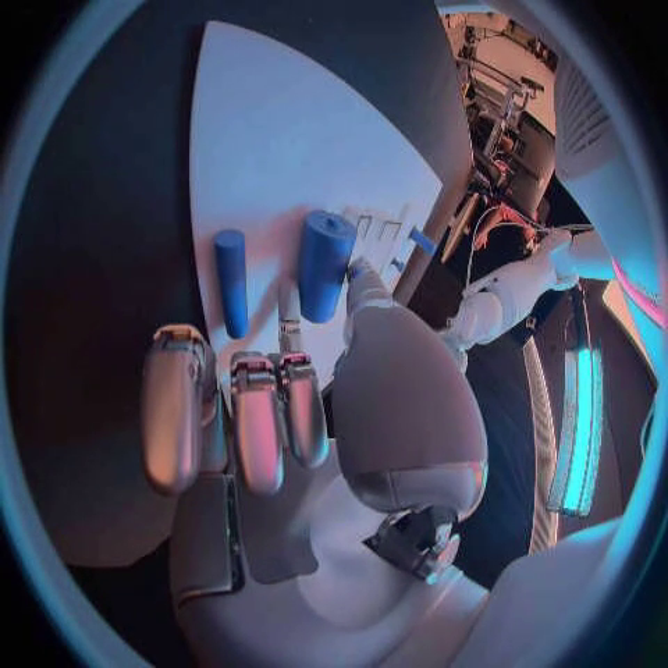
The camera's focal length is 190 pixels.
Tell me how far into the scene point (320, 329) sits, measured from the camera. Use a full sentence. Answer: As far as I can tell, point (320, 329) is 22.3 cm from the camera.
hey which is further back, the thick blue cylinder at (324, 265) or point (291, 181)
Use a full sentence. Answer: Looking at the thick blue cylinder at (324, 265) and point (291, 181), the one further back is the thick blue cylinder at (324, 265).
Camera-to-thin blue cylinder at (233, 284) range? Use a full sentence. Answer: Seen from the camera, the thin blue cylinder at (233, 284) lies at a depth of 8.0 cm.
Point (223, 251) — depth? Use a full sentence. Answer: The camera's distance to point (223, 251) comes out to 7.0 cm.
